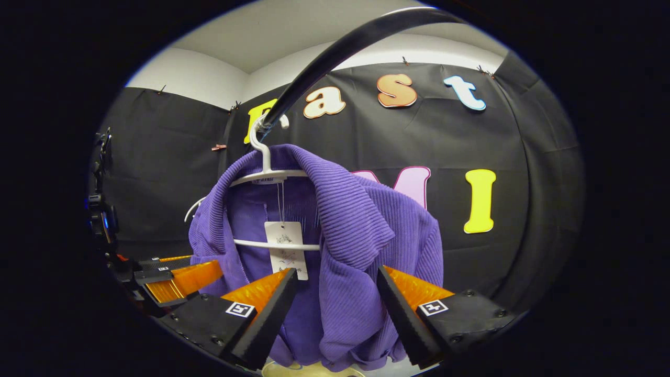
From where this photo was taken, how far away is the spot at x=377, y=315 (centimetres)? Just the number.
10.6
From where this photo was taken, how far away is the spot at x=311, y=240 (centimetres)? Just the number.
18.4
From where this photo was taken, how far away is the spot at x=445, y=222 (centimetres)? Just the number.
52.1
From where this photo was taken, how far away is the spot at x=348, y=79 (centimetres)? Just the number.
71.6
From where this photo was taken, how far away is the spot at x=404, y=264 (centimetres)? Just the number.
13.8
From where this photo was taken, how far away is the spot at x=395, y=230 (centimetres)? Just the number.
14.8
